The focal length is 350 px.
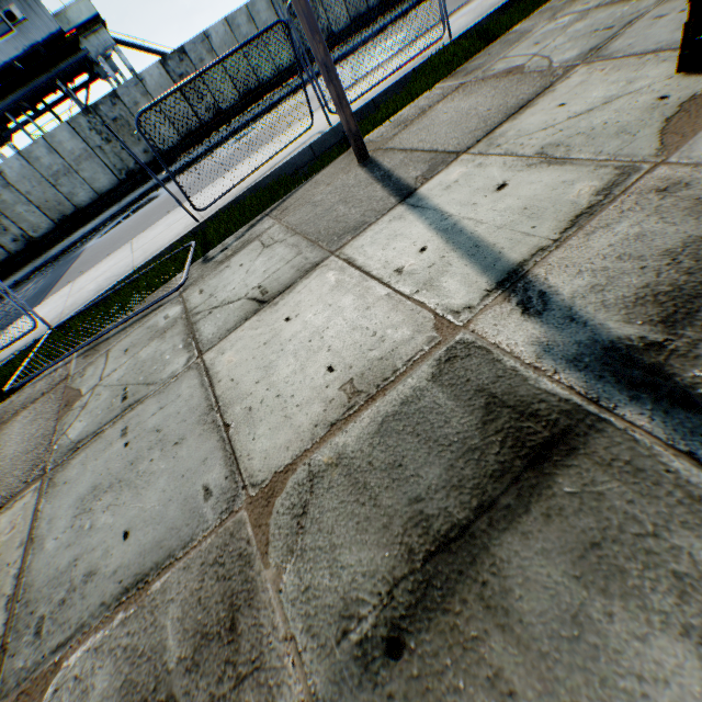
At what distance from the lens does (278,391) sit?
9.63ft

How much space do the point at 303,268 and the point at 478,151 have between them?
2.49 meters

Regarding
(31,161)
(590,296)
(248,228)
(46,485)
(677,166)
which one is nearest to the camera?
(590,296)

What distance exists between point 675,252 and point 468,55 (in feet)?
24.6

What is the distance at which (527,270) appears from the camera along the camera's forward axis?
2596 mm

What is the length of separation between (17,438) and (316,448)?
470 centimetres

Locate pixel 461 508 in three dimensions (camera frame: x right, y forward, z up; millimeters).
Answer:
(550, 1752, -786)

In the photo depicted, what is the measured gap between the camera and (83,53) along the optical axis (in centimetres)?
1806

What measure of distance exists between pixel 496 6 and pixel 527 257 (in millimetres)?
10419

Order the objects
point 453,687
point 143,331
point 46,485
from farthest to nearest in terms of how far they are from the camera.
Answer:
1. point 143,331
2. point 46,485
3. point 453,687

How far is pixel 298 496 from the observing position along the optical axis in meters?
2.20

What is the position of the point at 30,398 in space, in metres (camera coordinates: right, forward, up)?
(-4.84, 5.30, -0.72)

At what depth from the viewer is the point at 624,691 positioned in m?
1.17

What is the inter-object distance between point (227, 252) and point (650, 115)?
536cm

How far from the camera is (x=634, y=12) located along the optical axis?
15.8 feet

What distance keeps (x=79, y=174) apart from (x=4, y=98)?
793cm

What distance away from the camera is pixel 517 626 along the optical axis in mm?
1389

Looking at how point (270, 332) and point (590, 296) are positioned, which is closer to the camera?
point (590, 296)

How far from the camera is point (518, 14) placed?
24.8 feet

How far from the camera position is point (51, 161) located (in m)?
15.8

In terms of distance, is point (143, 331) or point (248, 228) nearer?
point (143, 331)

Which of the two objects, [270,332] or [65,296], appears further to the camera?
[65,296]

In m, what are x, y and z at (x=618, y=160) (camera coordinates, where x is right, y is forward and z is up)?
(2.25, 2.95, 1.60)
